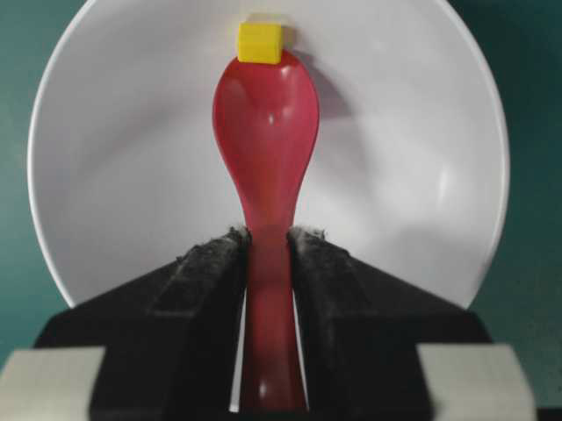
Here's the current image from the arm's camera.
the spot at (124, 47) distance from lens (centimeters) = 19.9
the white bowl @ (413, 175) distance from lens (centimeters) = 20.3
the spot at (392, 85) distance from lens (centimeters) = 19.8
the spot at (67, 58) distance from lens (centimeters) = 18.7
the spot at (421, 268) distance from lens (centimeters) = 19.0
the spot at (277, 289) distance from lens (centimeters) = 15.5
